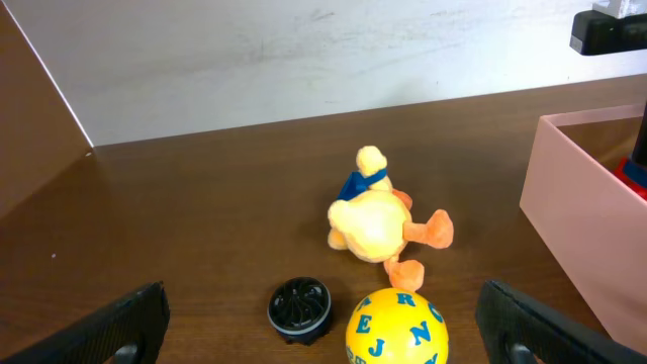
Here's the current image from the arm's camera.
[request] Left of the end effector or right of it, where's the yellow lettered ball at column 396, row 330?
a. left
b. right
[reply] b
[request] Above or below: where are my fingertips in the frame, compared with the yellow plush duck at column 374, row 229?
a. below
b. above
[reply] a
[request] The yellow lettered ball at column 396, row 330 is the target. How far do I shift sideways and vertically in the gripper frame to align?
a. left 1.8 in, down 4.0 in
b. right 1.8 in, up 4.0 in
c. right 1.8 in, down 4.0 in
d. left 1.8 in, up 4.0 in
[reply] c
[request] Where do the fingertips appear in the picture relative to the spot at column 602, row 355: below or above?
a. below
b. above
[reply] b
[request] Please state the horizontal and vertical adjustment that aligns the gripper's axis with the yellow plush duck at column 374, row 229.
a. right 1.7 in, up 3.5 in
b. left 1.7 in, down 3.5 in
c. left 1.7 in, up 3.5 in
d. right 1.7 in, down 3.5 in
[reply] d
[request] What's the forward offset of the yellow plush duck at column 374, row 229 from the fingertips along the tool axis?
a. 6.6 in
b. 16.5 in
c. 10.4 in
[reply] a
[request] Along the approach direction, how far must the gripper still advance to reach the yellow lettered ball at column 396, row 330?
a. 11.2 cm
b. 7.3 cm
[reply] b
